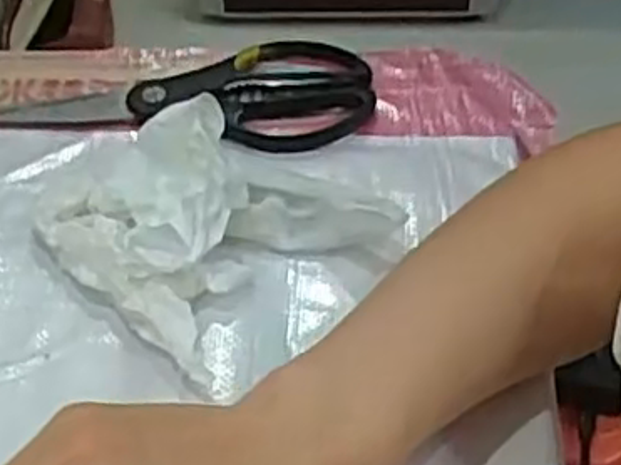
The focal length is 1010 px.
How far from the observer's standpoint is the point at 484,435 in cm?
41.4

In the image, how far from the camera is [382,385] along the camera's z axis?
1.171 ft

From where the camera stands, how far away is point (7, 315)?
461 mm

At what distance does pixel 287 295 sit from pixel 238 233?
39 millimetres

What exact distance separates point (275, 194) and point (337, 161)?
0.177 ft

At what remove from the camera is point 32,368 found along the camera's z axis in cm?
44.5

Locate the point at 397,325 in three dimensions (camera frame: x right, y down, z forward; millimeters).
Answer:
(31, 34, 382)

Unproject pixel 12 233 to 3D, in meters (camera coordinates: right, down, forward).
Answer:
(-0.149, 0.000, 0.493)

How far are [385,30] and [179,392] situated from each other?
175.9cm

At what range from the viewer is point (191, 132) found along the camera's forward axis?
0.464 metres

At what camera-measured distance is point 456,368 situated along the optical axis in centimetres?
37.8

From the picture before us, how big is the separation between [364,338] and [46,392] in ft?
0.503

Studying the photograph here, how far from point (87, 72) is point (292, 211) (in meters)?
0.189

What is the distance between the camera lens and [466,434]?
1.348ft

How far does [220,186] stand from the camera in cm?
45.5

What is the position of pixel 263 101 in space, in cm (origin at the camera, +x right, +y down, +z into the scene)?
(-2.8, -7.5, 57.2)

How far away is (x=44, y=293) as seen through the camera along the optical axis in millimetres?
470
